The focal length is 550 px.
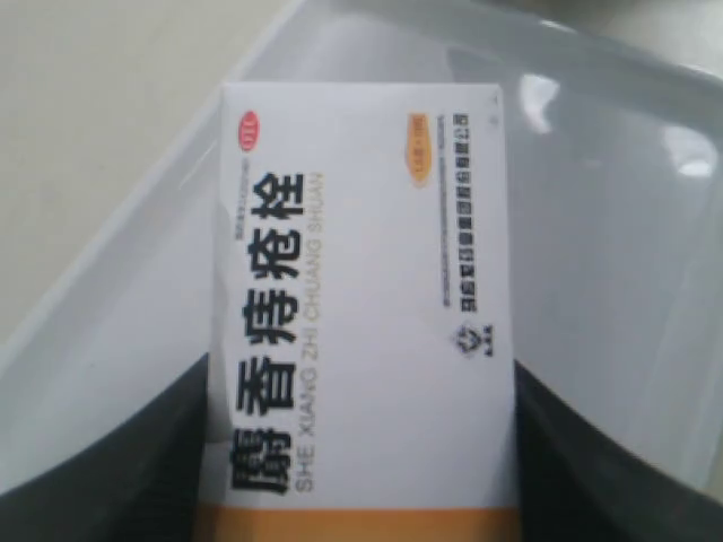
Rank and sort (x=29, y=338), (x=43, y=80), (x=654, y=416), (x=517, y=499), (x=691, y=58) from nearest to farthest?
(x=517, y=499) < (x=654, y=416) < (x=29, y=338) < (x=691, y=58) < (x=43, y=80)

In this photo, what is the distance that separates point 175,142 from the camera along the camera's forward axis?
8.73 inches

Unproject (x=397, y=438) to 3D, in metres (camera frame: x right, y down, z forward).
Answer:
(0.006, 0.030, 0.086)

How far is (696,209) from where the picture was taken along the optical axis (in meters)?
0.192

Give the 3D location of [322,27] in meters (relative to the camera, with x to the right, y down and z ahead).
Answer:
(-0.016, -0.096, 0.245)

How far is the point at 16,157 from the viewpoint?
0.230m

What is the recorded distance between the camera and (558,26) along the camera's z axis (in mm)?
231

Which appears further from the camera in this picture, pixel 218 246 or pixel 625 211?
pixel 625 211

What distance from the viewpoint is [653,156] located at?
0.667ft

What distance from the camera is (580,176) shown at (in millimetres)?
202

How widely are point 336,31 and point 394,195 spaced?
0.557ft

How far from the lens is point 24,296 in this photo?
197 mm

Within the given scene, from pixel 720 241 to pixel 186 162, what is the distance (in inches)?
7.48

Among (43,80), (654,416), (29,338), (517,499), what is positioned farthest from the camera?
(43,80)

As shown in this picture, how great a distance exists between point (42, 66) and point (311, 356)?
9.17 inches

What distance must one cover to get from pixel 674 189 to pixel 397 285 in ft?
0.486

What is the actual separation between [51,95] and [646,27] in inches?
10.02

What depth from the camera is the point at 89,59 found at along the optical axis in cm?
25.3

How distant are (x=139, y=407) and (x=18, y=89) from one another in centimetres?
16.1

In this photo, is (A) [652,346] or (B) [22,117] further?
(B) [22,117]

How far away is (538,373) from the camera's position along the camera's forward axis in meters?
0.172

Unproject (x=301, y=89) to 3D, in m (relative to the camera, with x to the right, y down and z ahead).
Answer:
(-0.011, -0.029, 0.103)
